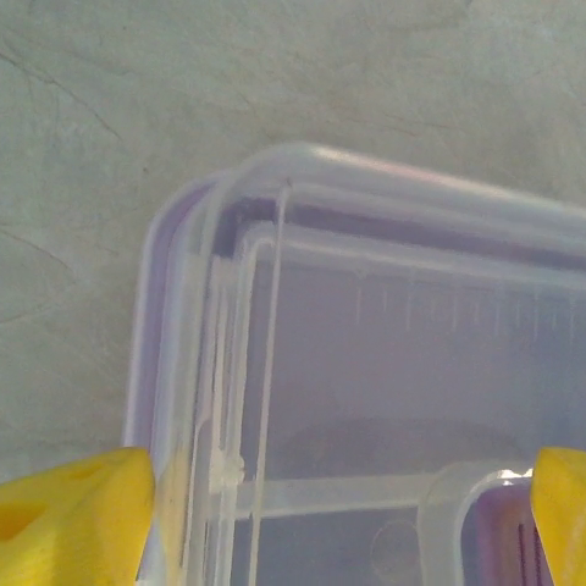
Compute the depth of the lid at pixel (368, 335) in camera coordinates.
=> 22.1 cm
Lateral offset, tool tip to the lid at pixel (368, 335)?
=> 1.3 cm to the right
